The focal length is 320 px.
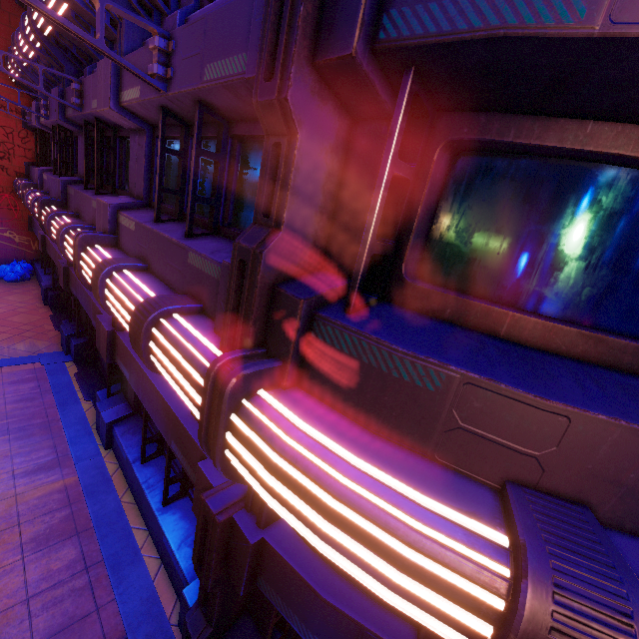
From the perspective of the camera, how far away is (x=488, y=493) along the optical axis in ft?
6.32

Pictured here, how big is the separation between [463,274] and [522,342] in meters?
0.66

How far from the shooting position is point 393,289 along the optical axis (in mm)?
2584

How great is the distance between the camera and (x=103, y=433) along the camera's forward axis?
24.0 ft

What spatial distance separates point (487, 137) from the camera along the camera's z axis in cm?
208

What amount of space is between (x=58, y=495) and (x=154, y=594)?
112 inches

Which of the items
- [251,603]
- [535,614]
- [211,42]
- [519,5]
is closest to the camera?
[535,614]

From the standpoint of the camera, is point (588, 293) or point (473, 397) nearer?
point (473, 397)

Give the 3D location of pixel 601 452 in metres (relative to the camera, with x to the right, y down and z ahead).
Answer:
(1.57, 0.74, 1.77)

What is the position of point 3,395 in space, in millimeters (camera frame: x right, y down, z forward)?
(-8160, 1972, 8250)

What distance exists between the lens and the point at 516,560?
1527 millimetres

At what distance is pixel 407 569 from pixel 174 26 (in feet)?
20.0

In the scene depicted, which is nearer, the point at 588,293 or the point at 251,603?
the point at 588,293

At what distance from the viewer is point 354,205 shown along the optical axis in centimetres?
259

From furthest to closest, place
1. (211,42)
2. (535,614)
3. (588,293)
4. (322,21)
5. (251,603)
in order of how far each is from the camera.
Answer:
(251,603)
(211,42)
(588,293)
(322,21)
(535,614)

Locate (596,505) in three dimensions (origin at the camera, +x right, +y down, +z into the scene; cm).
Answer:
(161, 108, 186)

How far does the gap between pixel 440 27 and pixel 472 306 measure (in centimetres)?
164

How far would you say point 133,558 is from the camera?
5379mm

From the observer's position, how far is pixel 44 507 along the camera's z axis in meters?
5.86

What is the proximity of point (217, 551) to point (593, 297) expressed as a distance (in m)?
4.06

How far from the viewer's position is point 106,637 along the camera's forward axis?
4.42 metres

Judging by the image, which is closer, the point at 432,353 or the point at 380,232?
the point at 432,353

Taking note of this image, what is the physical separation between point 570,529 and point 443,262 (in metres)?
1.84
